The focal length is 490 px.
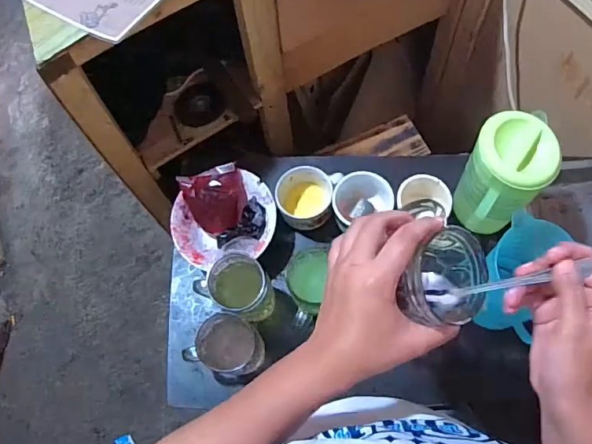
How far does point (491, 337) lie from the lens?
0.648m

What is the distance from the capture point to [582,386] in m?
0.298

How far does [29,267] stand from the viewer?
1.627 meters

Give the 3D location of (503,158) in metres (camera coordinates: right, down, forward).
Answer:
(0.249, -0.077, 0.545)

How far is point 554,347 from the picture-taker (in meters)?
0.301

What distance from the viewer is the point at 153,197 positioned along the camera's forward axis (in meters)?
0.873

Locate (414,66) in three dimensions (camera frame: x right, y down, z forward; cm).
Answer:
(32.3, -43.2, 126.9)

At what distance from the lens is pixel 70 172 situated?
69.09 inches

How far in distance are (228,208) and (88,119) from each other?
25.3 centimetres

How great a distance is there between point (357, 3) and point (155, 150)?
44.5 centimetres

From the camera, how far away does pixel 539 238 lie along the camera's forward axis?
0.523m

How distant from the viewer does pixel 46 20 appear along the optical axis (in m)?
0.561

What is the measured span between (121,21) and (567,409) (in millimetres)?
613

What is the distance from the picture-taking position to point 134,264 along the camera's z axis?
5.265ft

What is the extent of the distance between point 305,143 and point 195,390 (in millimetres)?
602

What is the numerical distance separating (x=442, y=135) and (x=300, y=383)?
3.561 feet

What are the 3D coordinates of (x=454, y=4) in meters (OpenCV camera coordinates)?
(0.337, -0.482, 0.950)

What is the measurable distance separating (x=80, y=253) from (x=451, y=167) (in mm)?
1375
